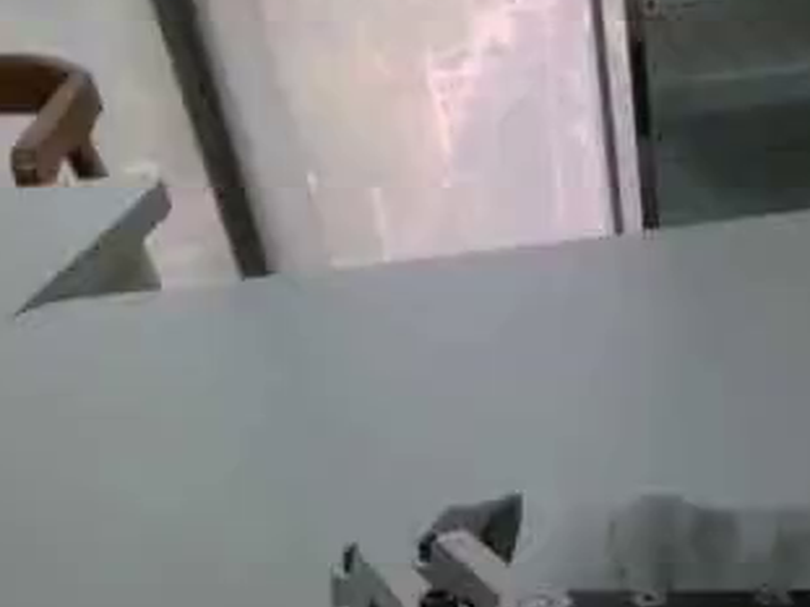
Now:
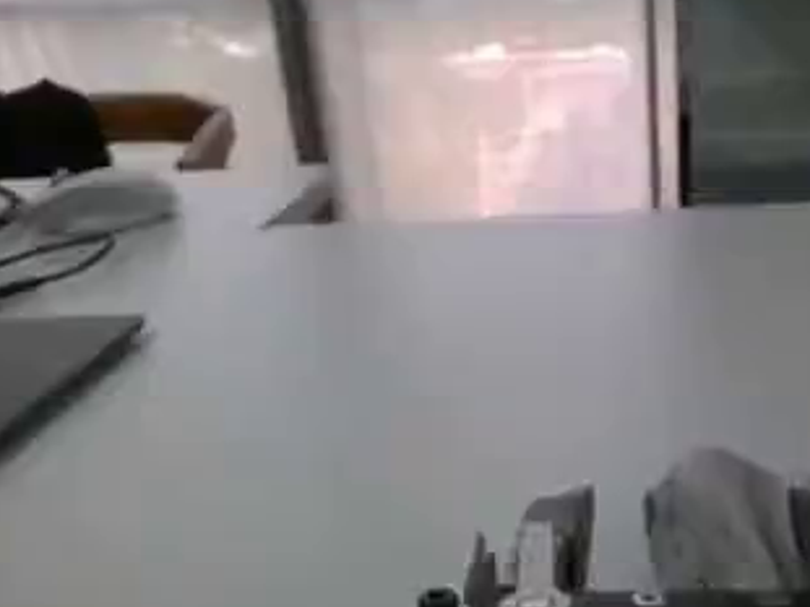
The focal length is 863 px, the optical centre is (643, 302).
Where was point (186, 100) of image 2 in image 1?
[35, 62]
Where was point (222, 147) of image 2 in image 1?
[83, 117]
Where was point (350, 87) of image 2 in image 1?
[242, 28]
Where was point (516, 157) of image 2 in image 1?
[447, 99]
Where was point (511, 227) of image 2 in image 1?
[392, 287]
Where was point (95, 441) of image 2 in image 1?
out of view
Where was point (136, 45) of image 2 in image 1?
out of view
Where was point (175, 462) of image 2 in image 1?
out of view
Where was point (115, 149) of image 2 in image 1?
out of view
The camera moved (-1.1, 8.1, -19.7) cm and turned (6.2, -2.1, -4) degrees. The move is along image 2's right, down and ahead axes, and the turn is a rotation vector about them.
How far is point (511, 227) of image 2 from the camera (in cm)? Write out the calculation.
In image 1: (392, 287)
Lens distortion: small
Without the rotation = (392, 287) rotated by (-6.2, 2.1, 4) degrees = (424, 364)
Disparity in y = 364 − 227 = 137 px
Pixels from centre = 364 − 302 = 62 px
Depth = (focal length × move down − pixels from centre × move ahead) / disparity = (863 × 8.1 − 62 × (-19.7)) / 137 = (6990.3 − (-1221.4)) / 137 = 8211.7 / 137 = 59.9 cm
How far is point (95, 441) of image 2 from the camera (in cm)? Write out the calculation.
In image 1: out of view, so can't triangulate
Estimated depth ≈ 34.6 cm
